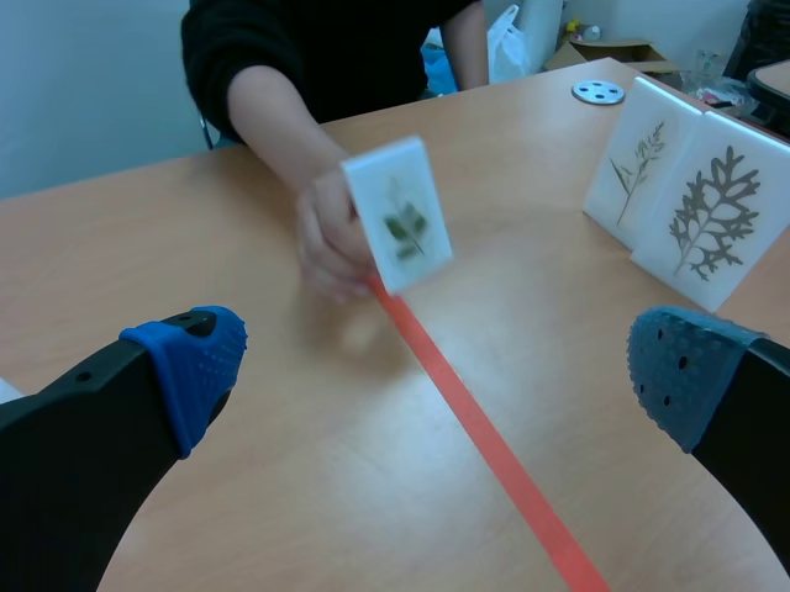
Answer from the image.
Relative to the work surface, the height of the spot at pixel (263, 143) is 7.3 cm.
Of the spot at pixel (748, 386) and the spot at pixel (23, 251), the spot at pixel (748, 386) is higher.
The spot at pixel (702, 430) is 24.0 cm above the work surface.
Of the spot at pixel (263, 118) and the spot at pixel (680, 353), the spot at pixel (263, 118) is lower.
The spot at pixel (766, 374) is 25.8 cm above the work surface.
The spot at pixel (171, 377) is 24.7 cm above the work surface.
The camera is 32.2 cm above the work surface.
